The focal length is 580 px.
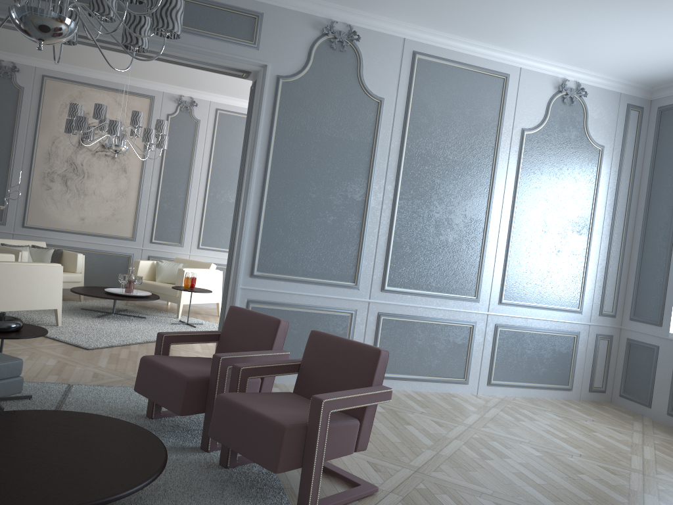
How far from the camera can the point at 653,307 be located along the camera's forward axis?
15.7ft

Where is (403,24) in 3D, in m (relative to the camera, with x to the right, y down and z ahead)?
(0.49, -1.61, 4.32)

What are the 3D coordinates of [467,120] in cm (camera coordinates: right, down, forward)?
(103, -96, 458)

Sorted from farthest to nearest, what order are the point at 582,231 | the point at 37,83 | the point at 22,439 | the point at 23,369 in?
the point at 37,83, the point at 582,231, the point at 23,369, the point at 22,439

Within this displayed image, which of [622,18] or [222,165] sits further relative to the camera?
[222,165]

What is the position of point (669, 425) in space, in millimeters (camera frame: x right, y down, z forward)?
(2576, 1419, 4509)

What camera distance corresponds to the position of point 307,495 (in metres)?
2.22

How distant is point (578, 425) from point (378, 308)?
5.39ft

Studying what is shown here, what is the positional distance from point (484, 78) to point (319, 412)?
3.32 meters

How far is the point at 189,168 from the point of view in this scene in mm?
7497

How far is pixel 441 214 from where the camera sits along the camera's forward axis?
4546 millimetres

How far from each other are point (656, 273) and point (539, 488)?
2721 millimetres

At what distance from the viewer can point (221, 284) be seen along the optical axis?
6.98 meters

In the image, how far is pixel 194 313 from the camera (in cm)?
696

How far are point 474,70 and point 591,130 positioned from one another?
1.20m

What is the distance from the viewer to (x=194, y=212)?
297 inches

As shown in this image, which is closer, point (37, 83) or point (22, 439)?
point (22, 439)

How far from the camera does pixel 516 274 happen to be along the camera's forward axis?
4762 mm

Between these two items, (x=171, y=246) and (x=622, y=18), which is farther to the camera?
(x=171, y=246)

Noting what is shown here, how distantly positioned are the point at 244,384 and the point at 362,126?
236cm

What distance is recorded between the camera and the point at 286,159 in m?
4.17

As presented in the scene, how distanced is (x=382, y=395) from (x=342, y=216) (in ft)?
6.58

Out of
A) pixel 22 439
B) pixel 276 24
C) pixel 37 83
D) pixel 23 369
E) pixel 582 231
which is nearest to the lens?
pixel 22 439
